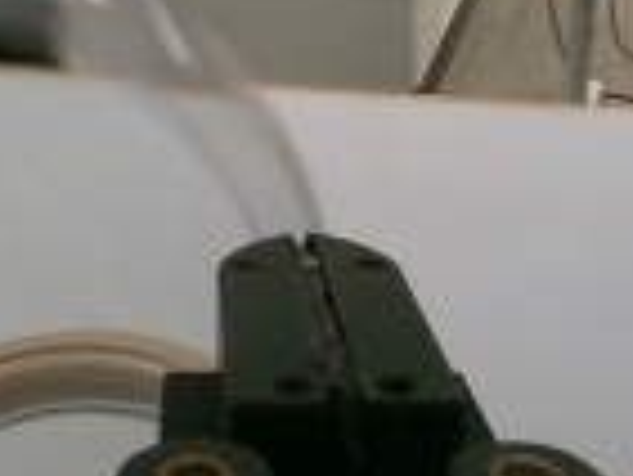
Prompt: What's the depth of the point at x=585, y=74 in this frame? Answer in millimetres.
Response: 1798 mm.

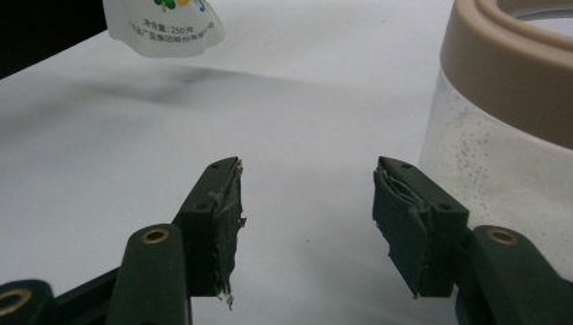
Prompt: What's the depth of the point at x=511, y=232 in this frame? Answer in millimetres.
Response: 66 mm.

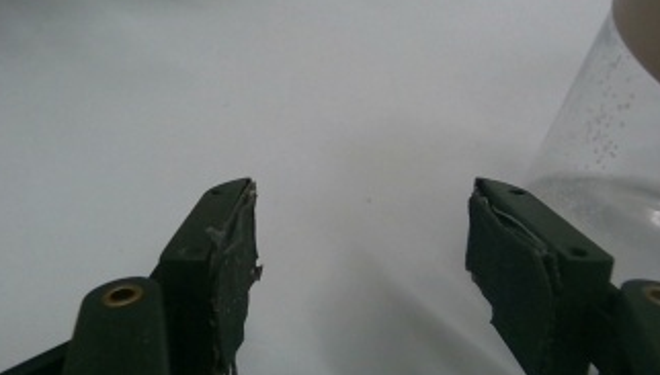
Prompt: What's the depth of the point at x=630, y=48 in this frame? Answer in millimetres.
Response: 78 mm.

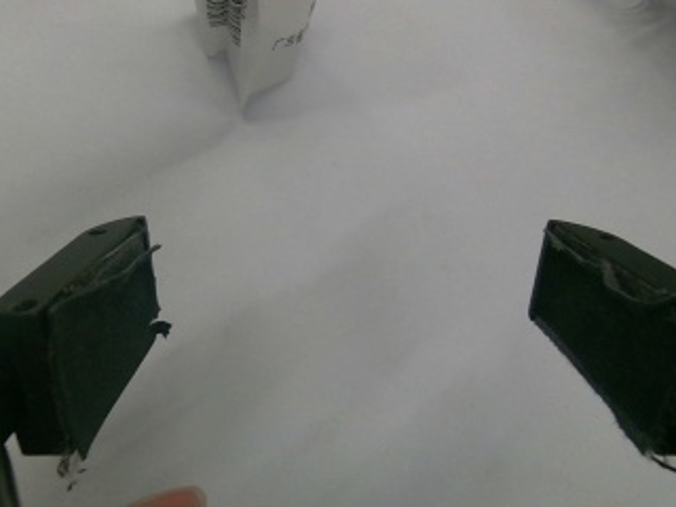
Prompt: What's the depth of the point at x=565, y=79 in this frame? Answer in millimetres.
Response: 259 mm.

